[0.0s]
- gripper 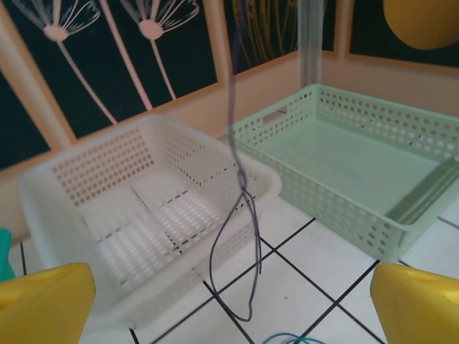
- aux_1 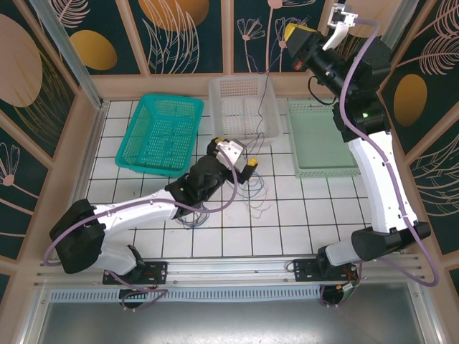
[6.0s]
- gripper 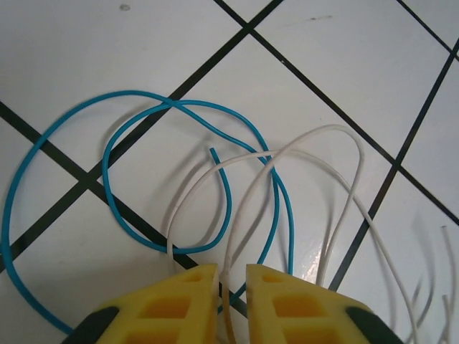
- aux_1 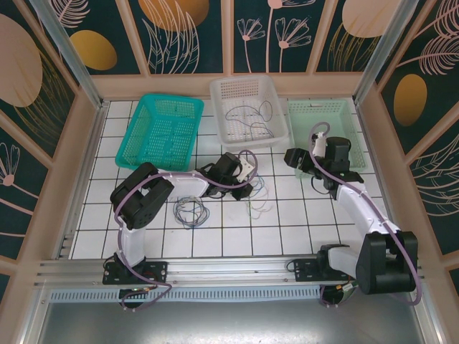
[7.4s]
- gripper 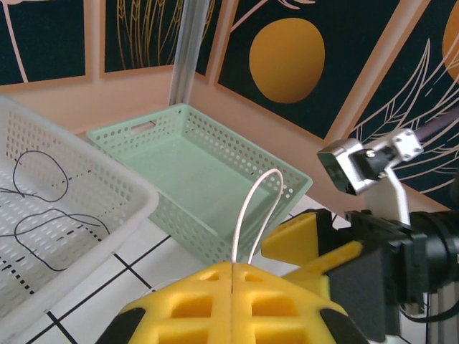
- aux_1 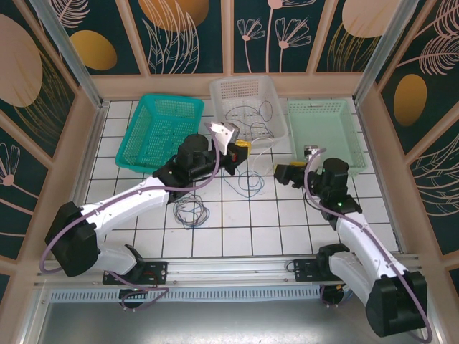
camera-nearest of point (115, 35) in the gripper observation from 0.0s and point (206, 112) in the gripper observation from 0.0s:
point (115, 35) in the gripper observation from 0.0s
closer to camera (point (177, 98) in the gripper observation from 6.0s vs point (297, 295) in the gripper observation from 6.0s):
point (297, 295) in the gripper observation from 6.0s
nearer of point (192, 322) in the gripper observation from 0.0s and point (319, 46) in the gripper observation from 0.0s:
point (192, 322) in the gripper observation from 0.0s
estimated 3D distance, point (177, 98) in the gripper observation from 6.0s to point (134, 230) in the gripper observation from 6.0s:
54 millimetres
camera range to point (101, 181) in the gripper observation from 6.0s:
100 millimetres
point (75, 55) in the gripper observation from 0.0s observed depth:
443 millimetres
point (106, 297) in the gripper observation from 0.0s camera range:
341 millimetres
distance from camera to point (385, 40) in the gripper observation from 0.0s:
577 millimetres
